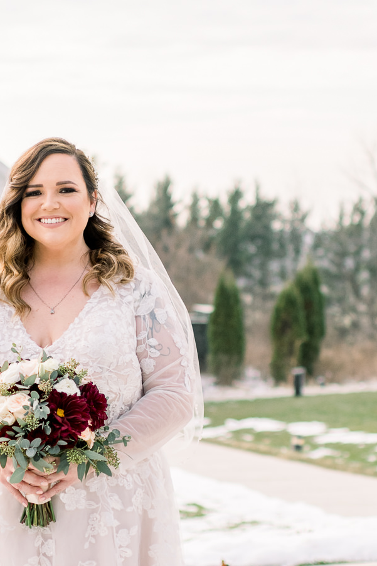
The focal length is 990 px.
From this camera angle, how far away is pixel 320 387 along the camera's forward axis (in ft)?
100

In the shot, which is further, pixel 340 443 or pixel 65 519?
pixel 340 443

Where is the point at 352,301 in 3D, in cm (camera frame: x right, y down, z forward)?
(708, 84, 4373)

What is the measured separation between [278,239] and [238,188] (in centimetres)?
345

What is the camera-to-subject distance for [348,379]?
32256mm

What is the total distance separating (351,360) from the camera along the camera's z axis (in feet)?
108

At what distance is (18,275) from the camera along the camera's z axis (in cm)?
286

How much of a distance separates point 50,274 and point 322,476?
909cm

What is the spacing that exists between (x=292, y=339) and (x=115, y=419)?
94.6 feet

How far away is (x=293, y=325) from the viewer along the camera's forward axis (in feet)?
103

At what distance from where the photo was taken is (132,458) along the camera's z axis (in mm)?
2775

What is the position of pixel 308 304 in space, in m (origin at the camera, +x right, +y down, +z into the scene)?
(3.79, 0.73, 32.06)

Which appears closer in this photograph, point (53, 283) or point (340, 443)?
point (53, 283)

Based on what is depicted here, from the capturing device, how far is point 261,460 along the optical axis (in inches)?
519

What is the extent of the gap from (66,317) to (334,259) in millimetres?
40713

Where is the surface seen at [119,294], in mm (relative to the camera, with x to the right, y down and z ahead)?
(-202, 35, 2921)

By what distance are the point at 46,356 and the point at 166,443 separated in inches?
19.0

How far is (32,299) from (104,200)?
44 cm

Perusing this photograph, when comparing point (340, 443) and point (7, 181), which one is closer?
point (7, 181)

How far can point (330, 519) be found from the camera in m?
8.55

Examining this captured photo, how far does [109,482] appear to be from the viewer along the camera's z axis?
2.76m
